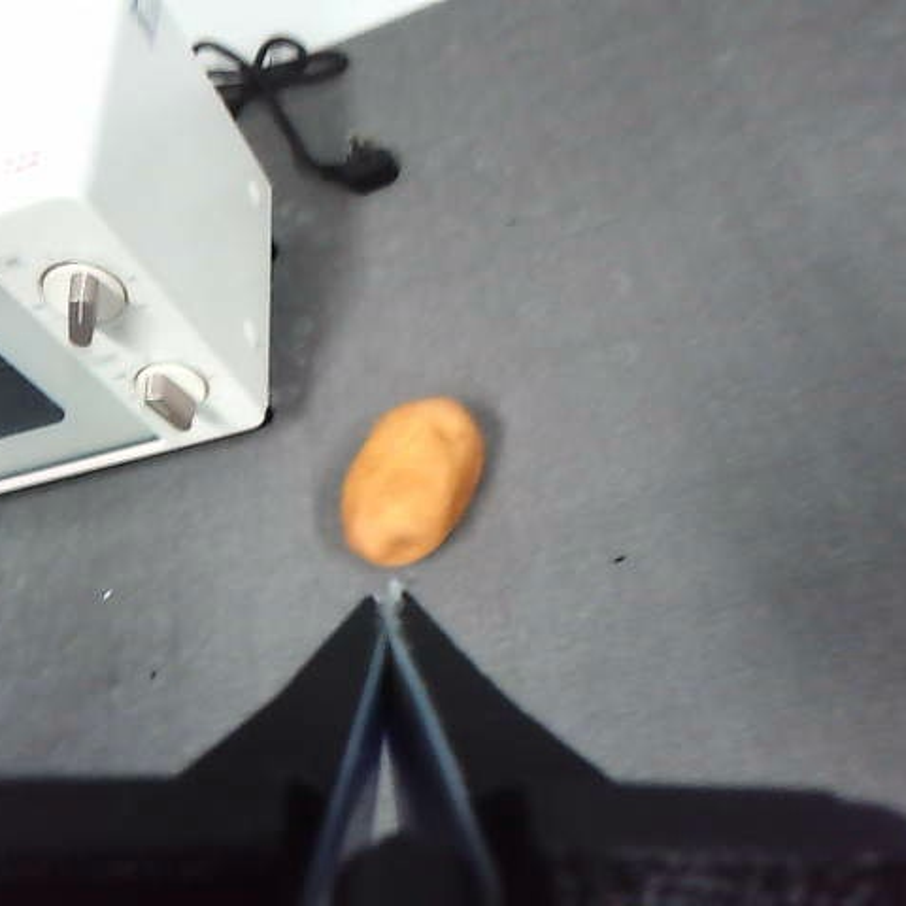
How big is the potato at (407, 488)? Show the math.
Real size ~ 9.1 cm
Endpoints: (371, 561), (452, 399)
Apparent size = sqrt((452 - 371)**2 + (561 - 399)**2) = 181 px
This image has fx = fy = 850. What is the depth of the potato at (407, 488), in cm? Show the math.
Depth = focal length * real size / apparent size = 850 * 9.1 / 181 = 42.7 cm
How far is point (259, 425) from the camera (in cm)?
51.7
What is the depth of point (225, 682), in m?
0.43
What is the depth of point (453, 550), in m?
0.43
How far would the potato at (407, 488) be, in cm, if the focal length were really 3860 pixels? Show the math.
Depth = focal length * real size / apparent size = 3860 * 9.1 / 181 = 194.1 cm
